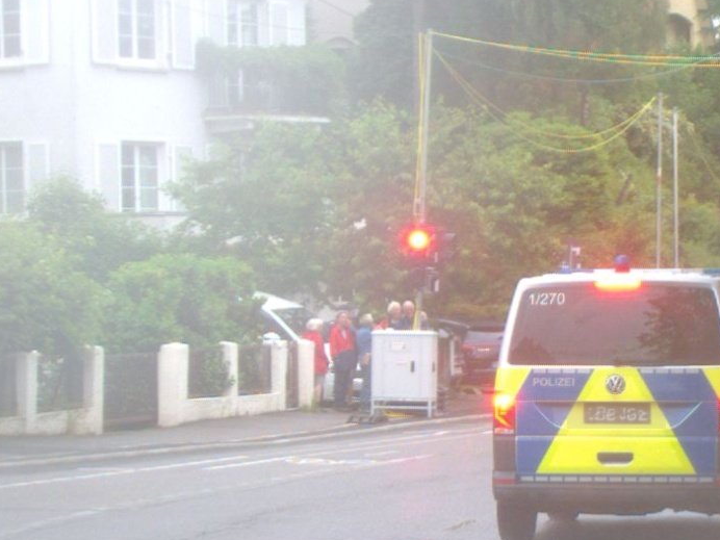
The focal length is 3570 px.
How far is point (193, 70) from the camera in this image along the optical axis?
233 feet

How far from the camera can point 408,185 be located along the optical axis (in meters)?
61.9

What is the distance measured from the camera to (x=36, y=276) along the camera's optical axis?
44.2m

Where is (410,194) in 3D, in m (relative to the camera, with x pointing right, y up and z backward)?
(0.87, 1.31, -61.75)

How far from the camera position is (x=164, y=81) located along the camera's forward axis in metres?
70.2

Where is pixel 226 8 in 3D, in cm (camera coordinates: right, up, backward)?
(-269, 522, -7190)

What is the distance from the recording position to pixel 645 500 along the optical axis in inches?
963

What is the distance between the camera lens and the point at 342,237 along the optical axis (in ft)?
203

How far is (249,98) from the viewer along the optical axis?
238 feet

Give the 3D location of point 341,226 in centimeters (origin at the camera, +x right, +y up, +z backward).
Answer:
(-32, 75, -6202)

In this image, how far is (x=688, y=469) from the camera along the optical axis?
2443 cm

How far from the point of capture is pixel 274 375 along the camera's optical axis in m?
53.6

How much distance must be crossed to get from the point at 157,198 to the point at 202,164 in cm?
176
